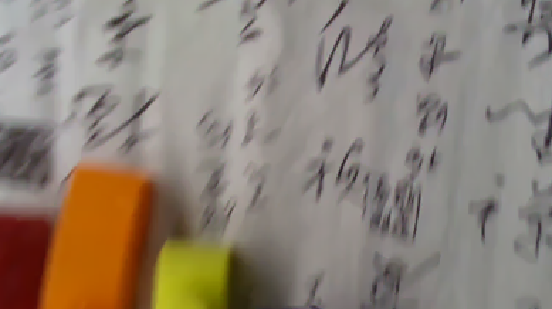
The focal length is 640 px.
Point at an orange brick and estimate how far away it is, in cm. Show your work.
Location: (101, 228)
Opposite edges: (49, 259), (136, 278)
Size in pixels = sqrt((136 - 49)^2 + (278 - 259)^2) = 89 px
Actual size ≈ 3.8 cm
Depth = focal length * actual size / size in pixels = 640 * 3.8 / 89 = 27.3 cm
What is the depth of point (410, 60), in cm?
31.5
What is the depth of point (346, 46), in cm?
31.3
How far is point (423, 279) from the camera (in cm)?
32.3
